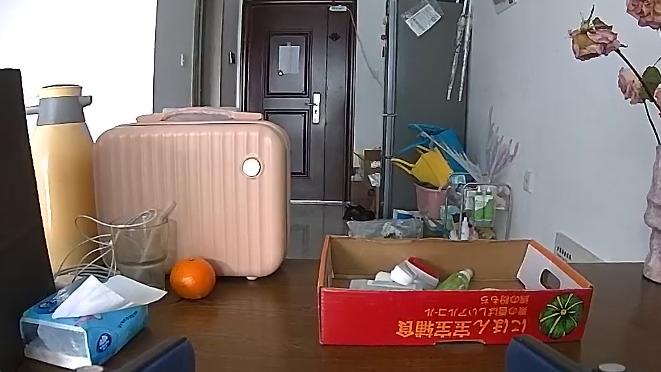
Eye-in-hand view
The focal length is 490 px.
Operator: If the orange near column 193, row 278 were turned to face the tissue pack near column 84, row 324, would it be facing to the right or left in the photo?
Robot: left
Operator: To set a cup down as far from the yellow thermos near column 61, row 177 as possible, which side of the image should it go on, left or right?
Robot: right
